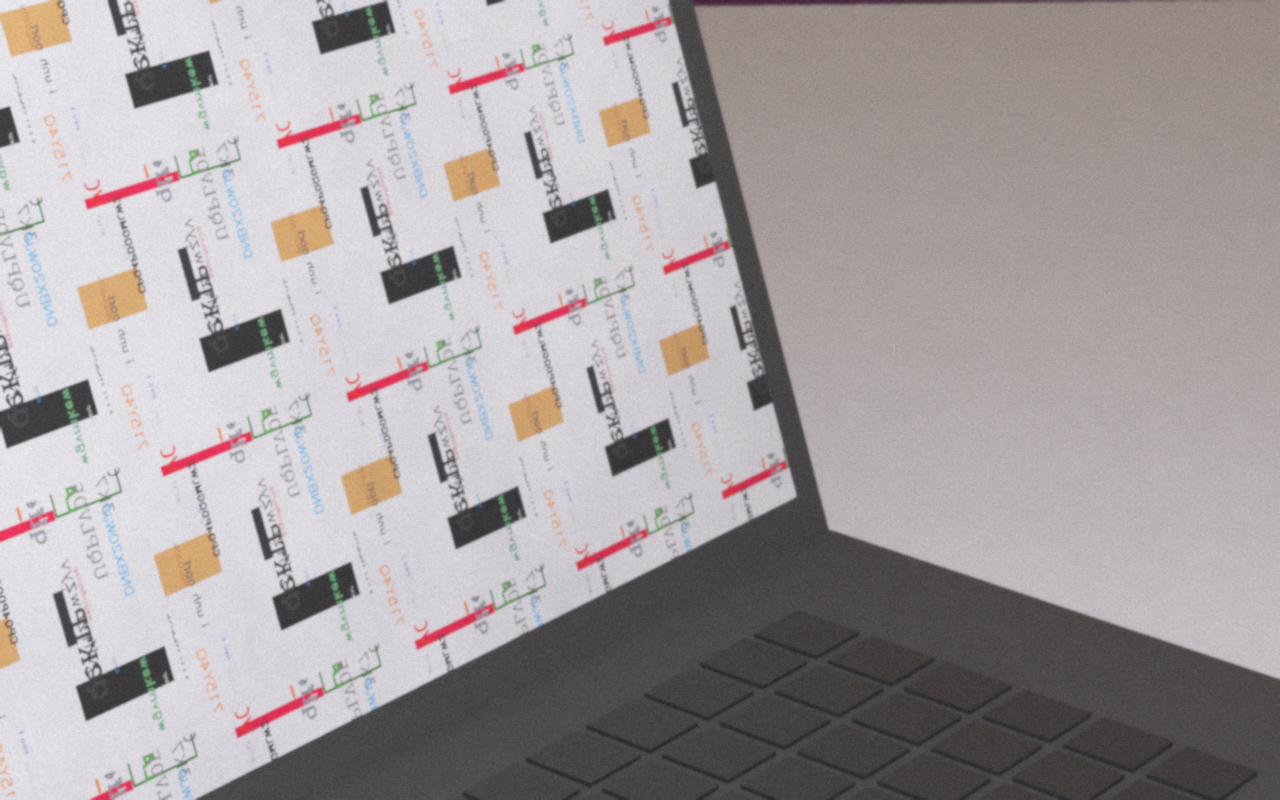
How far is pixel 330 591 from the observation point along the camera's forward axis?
687 millimetres

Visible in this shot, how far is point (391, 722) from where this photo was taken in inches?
27.44

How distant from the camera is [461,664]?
71.3 centimetres

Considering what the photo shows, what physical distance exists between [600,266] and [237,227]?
104mm

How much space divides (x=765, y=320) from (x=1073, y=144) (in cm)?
35.2

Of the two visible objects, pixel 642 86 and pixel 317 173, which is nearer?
pixel 317 173

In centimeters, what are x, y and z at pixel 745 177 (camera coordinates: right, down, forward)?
(3.2, -6.8, 108.2)

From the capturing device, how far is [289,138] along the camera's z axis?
2.270ft

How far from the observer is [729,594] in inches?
30.33

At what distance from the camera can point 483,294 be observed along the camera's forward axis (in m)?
0.729

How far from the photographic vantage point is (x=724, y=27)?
1.239 meters

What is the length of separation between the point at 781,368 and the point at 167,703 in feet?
0.655

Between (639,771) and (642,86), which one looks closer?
(639,771)

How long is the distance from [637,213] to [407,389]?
0.275 feet

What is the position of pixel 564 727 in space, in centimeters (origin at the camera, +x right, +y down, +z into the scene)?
(-1.5, 6.5, 70.8)

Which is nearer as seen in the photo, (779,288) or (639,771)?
(639,771)

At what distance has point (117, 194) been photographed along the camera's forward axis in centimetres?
65.7

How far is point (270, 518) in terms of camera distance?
2.223ft

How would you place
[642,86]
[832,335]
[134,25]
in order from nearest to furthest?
[134,25] < [642,86] < [832,335]

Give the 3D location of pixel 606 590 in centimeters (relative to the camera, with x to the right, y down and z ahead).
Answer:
(-0.7, 4.0, 74.8)

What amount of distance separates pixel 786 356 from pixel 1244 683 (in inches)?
9.07

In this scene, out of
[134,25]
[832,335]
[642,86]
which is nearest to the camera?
[134,25]
